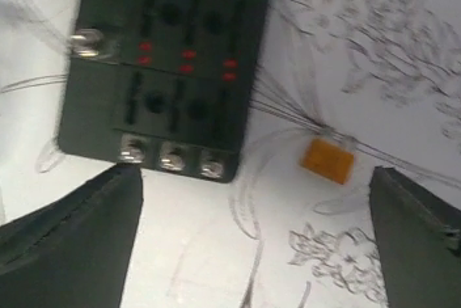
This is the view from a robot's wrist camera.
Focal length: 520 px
how much left or right till im lined up with the small orange fuse
A) 30 mm to the right
B) 30 mm to the left
A)
Tool tip moves 10 mm along its heading. Still short of the small orange fuse afterwards?
A) No
B) Yes
B)
